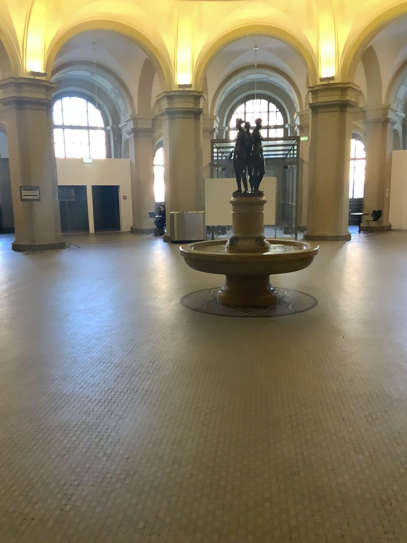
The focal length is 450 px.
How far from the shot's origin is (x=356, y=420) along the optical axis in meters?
3.06

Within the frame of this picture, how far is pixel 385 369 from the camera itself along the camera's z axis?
155 inches

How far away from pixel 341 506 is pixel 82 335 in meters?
3.41

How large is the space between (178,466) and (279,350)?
211cm

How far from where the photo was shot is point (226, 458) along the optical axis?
262cm

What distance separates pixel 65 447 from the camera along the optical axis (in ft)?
9.06

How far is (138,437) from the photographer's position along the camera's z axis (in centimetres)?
287

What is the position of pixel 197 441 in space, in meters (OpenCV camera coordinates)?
(-0.03, 1.09, 2.81)

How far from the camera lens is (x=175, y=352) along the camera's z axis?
4.40m

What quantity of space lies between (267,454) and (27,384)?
211cm

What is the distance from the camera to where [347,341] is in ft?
15.2

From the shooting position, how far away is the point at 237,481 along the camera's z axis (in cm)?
240

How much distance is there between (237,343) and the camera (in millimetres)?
4621

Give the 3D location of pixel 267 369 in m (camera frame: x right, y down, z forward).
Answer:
(0.57, 0.91, 3.96)

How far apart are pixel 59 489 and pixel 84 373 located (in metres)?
1.59

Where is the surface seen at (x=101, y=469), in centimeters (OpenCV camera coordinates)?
(-57, 114, 254)

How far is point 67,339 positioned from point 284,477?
304 centimetres
